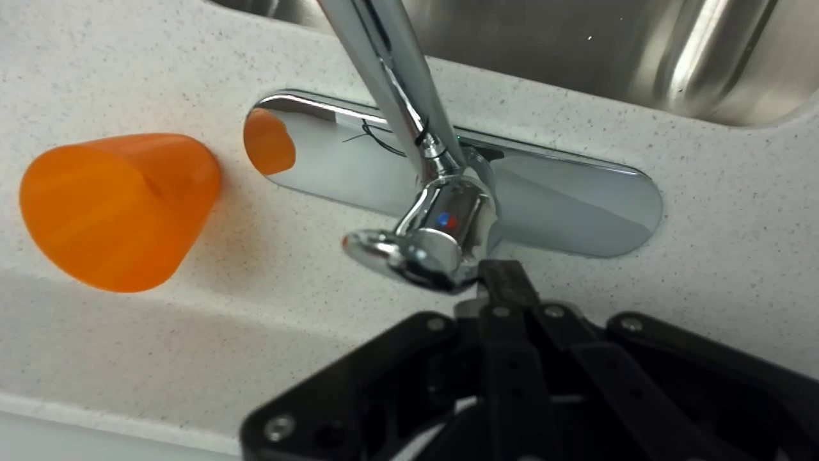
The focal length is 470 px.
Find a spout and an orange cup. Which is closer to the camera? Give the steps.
Spout: pixel (397, 77), depth: about 18.2 cm
Orange cup: pixel (122, 211), depth: about 26.8 cm
Compare the depths: 18.2 < 26.8
Closer to the camera: spout
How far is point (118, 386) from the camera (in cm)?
27.8
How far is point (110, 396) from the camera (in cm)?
27.2
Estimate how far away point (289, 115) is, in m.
0.27
